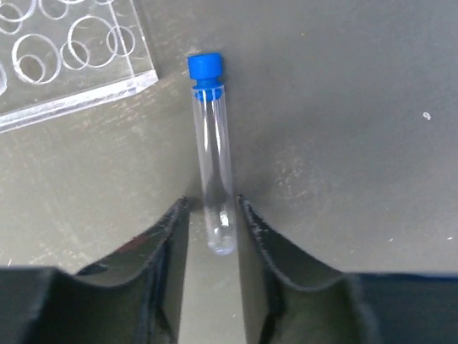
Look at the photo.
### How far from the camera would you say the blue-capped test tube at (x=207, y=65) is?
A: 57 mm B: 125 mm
B

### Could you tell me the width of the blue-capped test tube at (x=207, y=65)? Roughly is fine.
13 mm

